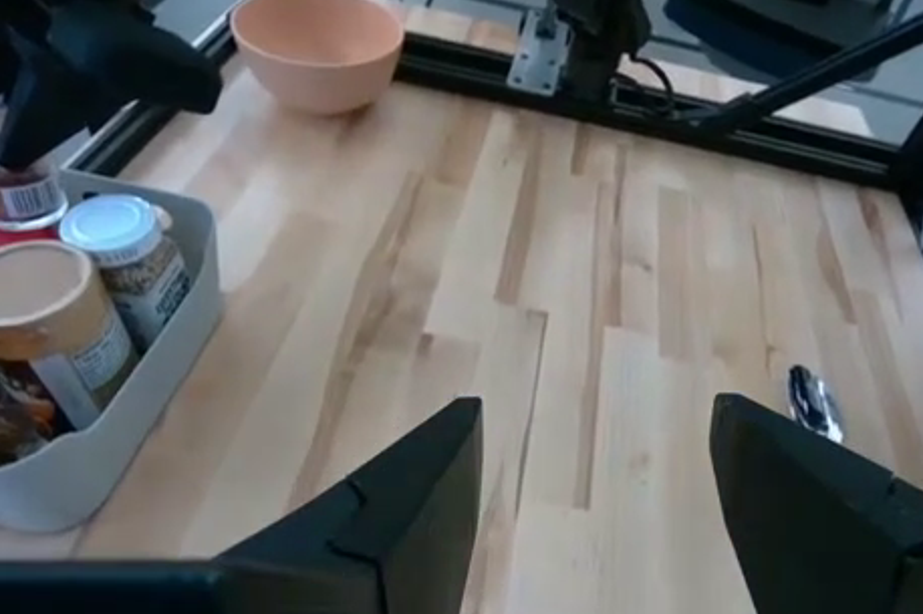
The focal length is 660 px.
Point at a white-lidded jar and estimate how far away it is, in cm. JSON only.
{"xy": [113, 230], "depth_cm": 33.8}
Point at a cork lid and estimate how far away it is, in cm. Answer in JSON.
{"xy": [27, 278], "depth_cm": 30.5}
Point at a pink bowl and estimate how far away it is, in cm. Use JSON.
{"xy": [319, 33], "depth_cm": 64.1}
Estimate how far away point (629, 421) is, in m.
0.450
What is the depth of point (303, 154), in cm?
57.8
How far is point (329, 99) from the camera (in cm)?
58.4
